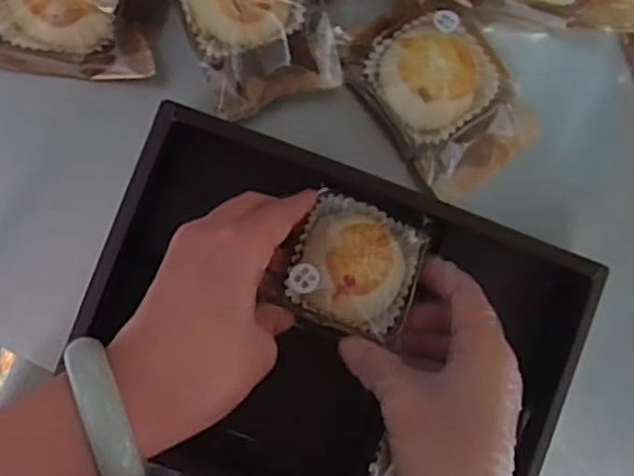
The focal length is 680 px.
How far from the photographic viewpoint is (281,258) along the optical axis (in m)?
0.352

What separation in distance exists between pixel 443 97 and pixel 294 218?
118mm

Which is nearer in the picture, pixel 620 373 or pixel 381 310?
pixel 381 310

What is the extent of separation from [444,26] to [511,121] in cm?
7.2

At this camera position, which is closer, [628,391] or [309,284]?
[309,284]

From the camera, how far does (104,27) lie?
380 millimetres

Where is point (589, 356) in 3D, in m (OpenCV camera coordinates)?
(0.176, 0.076, 0.435)

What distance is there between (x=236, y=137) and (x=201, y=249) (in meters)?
0.095

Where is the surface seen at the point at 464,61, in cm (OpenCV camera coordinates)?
(8.4, -10.1, 37.9)

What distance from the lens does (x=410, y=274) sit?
36.9 centimetres

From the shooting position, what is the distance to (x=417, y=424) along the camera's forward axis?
30.8cm

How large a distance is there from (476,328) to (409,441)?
0.062 m

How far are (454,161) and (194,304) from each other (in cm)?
18.7

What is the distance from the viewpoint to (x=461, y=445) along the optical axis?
0.297 meters

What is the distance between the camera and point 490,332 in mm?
324

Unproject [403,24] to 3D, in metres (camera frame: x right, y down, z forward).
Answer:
(0.050, -0.124, 0.386)

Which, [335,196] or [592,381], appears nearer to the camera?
[335,196]

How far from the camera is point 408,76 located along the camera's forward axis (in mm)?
370

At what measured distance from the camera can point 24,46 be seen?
37.6cm

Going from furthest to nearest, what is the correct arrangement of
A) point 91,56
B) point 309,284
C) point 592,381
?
point 592,381 → point 91,56 → point 309,284

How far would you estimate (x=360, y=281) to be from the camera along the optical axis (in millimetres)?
346

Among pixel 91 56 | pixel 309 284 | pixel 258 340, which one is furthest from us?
pixel 91 56

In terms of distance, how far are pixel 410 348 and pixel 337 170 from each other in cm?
10.3
